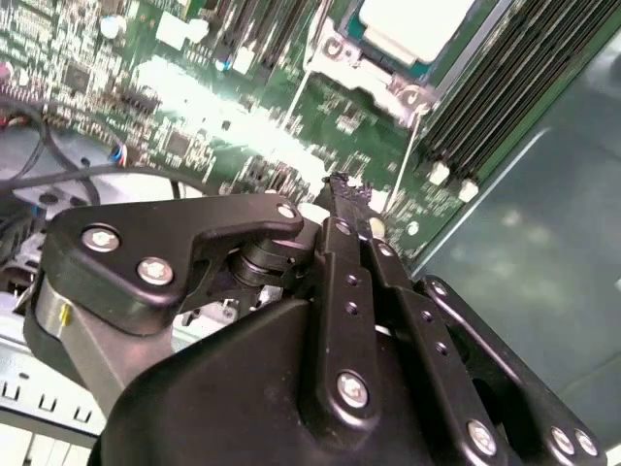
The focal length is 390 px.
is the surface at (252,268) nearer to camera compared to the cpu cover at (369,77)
Yep.

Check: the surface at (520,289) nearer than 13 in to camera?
Yep.

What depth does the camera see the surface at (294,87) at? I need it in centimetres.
About 19.8 cm.

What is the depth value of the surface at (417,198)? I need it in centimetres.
Somewhere near 23.1 cm.

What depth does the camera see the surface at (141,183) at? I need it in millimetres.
Depth: 242 mm.

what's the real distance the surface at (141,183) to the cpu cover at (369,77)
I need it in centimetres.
Looks like 15.3 cm.

